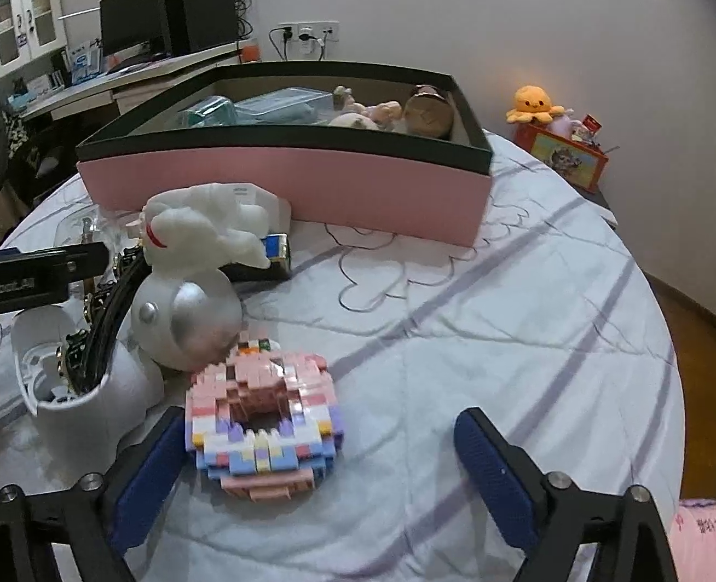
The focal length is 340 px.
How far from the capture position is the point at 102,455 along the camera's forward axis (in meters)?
0.077

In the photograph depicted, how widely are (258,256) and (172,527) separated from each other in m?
0.103

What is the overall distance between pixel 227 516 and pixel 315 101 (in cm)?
31.0

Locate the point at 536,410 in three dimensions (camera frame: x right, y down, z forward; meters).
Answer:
(0.074, 0.047, 0.118)

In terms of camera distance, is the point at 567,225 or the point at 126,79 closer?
the point at 567,225

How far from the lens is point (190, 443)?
0.283 feet

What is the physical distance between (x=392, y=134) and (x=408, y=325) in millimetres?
91

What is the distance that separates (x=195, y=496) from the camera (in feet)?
0.290

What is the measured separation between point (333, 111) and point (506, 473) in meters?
0.315

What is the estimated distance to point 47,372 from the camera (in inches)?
2.92

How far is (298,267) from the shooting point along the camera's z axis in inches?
6.62

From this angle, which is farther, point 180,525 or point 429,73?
point 429,73

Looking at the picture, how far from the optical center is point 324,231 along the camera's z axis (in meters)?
0.189

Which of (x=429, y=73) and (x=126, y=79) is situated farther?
(x=126, y=79)

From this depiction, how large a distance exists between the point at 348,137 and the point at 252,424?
136 millimetres

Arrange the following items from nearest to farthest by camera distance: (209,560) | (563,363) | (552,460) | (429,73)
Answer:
(209,560) < (552,460) < (563,363) < (429,73)

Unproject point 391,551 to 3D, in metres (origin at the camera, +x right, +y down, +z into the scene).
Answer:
(0.013, 0.081, 0.083)

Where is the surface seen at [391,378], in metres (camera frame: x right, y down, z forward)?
(0.013, 0.033, 0.128)

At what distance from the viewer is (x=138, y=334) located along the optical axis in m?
0.099

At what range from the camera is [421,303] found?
155 millimetres

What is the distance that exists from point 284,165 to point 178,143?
6.9 cm

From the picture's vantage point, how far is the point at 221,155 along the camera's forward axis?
0.169 m

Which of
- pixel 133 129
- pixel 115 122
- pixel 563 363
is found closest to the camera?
pixel 563 363
